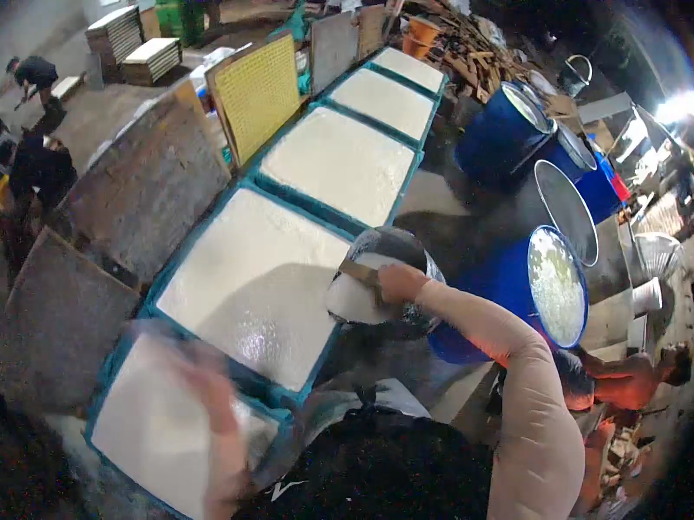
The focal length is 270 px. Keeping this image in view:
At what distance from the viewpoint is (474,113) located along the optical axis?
196.0cm

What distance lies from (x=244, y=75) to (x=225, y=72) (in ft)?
0.314

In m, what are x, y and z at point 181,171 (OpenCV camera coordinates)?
(-0.459, -0.253, 0.607)

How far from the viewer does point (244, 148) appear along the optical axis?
2.749 feet

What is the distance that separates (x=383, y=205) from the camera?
912 mm

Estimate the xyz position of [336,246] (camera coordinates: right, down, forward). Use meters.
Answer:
(-0.031, -0.041, 0.790)

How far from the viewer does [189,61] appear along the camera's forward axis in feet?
6.522

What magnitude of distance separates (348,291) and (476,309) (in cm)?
36.6

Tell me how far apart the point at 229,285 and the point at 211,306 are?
0.264 ft

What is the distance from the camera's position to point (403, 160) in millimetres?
1009

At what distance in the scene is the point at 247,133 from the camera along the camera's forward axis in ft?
2.637

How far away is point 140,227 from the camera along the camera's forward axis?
0.544 metres

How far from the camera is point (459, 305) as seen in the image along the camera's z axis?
41.9 cm

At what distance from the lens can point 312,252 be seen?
0.778 m

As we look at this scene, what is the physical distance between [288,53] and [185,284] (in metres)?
0.914

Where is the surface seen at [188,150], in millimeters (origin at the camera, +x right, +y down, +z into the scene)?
(-439, -313, 602)
